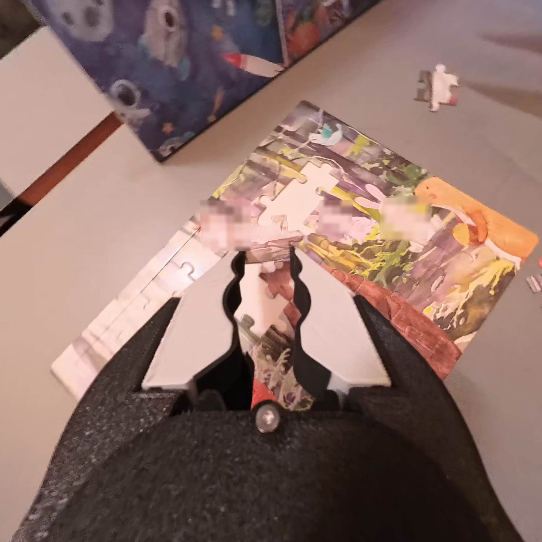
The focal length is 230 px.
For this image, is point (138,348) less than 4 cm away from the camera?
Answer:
no
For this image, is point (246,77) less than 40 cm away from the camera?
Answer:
yes
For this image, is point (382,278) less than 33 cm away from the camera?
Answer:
yes
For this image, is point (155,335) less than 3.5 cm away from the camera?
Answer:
no
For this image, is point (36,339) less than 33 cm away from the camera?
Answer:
yes
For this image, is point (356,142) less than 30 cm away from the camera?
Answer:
yes
